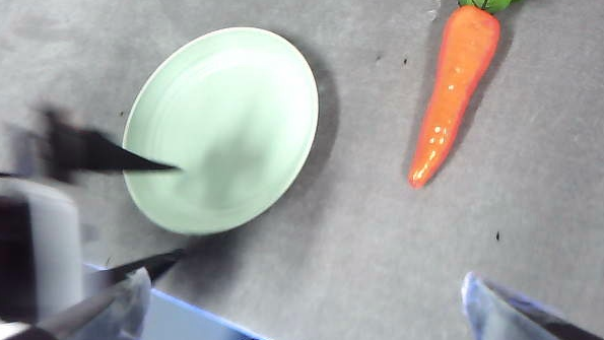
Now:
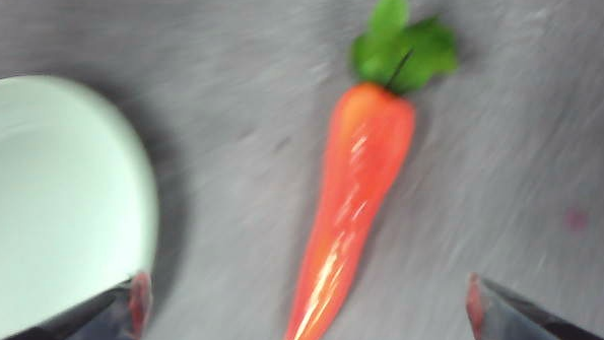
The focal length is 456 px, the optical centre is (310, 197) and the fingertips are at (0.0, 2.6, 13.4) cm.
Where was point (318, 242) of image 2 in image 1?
[432, 112]
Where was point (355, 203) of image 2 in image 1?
[459, 84]
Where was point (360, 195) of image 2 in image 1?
[463, 77]
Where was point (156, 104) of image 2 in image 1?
[317, 44]
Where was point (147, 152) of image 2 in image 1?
[311, 74]
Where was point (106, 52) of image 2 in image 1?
[283, 17]
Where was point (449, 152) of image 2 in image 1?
[527, 56]
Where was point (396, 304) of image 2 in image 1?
[488, 155]
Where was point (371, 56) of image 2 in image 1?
out of view
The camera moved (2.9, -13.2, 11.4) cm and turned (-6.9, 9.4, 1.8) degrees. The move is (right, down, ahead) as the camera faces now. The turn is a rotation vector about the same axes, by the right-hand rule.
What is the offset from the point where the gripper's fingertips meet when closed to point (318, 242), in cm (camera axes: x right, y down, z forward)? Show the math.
Match in image 1: (432, 112)
Lens distortion: small
Corrected for the turn = (432, 112) rotated by (6.9, -9.4, -1.8) degrees = (353, 54)
Shift in y = 54 - 242 = -188 px
Pixels from centre = 54 - 197 = -143 px
Depth = (focal length * move down - pixels from centre * move ahead) / shift = (456 * (-13.2) - (-143) * 11.4) / (-188) = (-6019.2 - (-1630.2)) / (-188) = -4389 / (-188) = 23.3 cm
Right of the camera = (x - centre x) * depth / focal length = (318 - 310) * 23.3 / 456 = 0.4 cm
Down from the camera = (y - centre y) * depth / focal length = (242 - 197) * 23.3 / 456 = 2.3 cm
From the fingertips = (right, down, depth) - fingertips = (0.4, 2.3, 23.3) - (0.0, 2.6, 13.4) = (0.4, -0.3, 9.9) cm
If I closed now, would that point be between the fingertips? no
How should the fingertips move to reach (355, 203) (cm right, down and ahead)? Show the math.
Match in image 1: (459, 84)
Lens distortion: small
Corrected for the turn = (459, 84) rotated by (6.9, -9.4, -1.8) degrees = (379, 26)
Shift in y = 26 - 203 = -177 px
Pixels from centre = 26 - 197 = -171 px
Depth = (focal length * move down - pixels from centre * move ahead) / shift = (456 * (-13.2) - (-171) * 11.4) / (-177) = (-6019.2 - (-1949.4)) / (-177) = -4069.8 / (-177) = 23.0 cm
Right of the camera = (x - centre x) * depth / focal length = (355 - 310) * 23.0 / 456 = 2.3 cm
Down from the camera = (y - centre y) * depth / focal length = (203 - 197) * 23.0 / 456 = 0.3 cm
From the fingertips = (right, down, depth) - fingertips = (2.3, 0.3, 23.0) - (0.0, 2.6, 13.4) = (2.3, -2.3, 9.6) cm
If I closed now, would that point be between the fingertips? no
